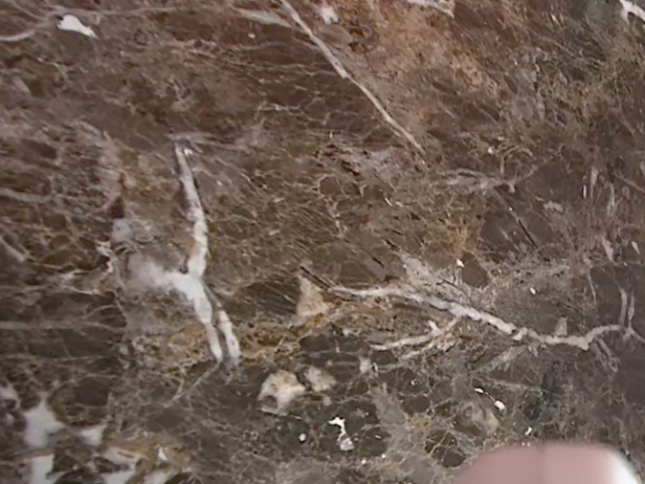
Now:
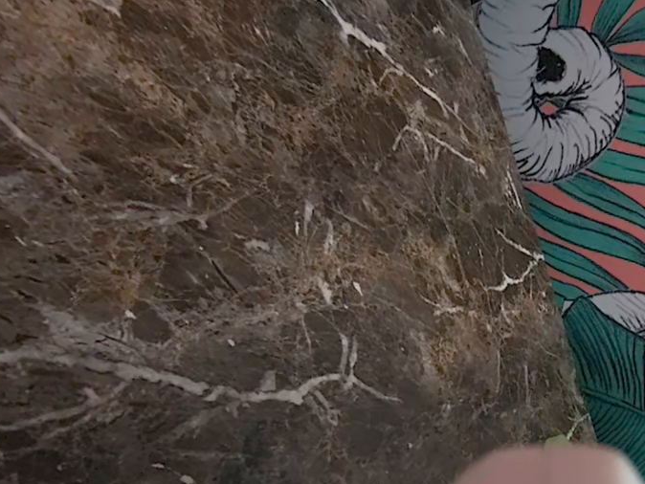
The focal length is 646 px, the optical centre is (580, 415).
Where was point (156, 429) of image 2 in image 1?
[477, 360]
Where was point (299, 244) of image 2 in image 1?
[586, 206]
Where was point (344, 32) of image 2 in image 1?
[625, 10]
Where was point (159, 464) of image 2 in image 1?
[479, 389]
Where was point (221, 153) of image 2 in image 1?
[525, 126]
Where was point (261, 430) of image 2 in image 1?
[556, 370]
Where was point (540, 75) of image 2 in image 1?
out of view
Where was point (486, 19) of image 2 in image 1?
out of view
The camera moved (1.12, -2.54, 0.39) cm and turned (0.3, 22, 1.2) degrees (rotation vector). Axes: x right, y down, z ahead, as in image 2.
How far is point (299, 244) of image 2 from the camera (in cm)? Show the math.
Match in image 1: (586, 206)
Lens distortion: small, but non-square pixels can throw off triangulation
Depth ~ 35.7 cm
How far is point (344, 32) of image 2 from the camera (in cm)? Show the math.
Match in image 1: (625, 10)
Lens distortion: small, but non-square pixels can throw off triangulation
Depth ~ 45.4 cm
